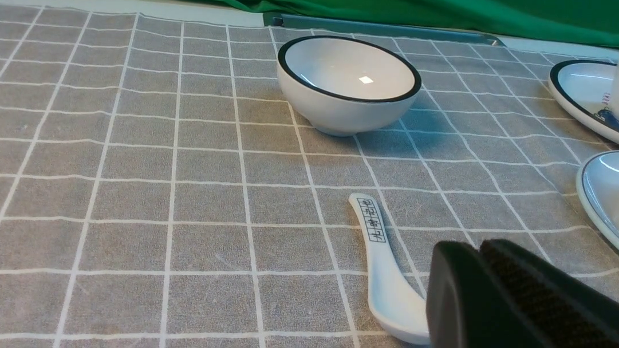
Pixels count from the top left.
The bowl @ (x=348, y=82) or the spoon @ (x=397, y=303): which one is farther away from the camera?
bowl
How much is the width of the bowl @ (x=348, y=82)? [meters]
0.108
